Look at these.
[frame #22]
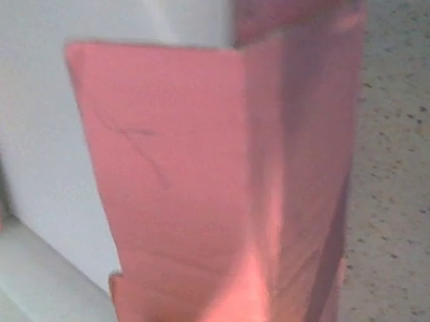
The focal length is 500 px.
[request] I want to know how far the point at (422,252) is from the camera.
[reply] 287 millimetres
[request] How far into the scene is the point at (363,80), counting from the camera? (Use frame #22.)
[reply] 331 millimetres
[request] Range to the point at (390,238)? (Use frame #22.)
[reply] 294 millimetres
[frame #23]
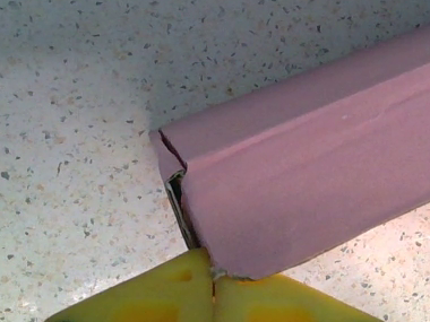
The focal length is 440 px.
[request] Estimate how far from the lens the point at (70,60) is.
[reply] 203 millimetres
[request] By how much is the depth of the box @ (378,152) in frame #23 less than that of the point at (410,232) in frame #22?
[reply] 199 millimetres
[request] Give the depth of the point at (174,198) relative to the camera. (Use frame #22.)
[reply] 75 millimetres
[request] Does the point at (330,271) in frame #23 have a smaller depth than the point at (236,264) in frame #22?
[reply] no
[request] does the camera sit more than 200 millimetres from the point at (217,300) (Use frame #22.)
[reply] no
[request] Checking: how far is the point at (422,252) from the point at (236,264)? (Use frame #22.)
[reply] 245 millimetres
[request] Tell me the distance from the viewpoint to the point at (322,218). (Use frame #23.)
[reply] 90 millimetres
